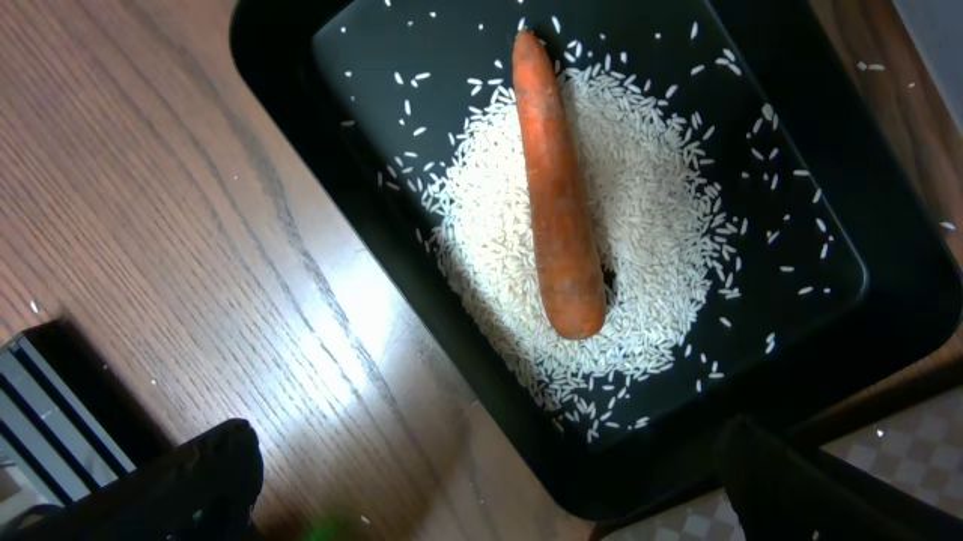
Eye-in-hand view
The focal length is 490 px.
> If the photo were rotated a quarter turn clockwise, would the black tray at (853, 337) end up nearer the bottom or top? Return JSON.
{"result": "bottom"}
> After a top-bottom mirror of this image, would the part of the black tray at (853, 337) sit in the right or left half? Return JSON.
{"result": "right"}
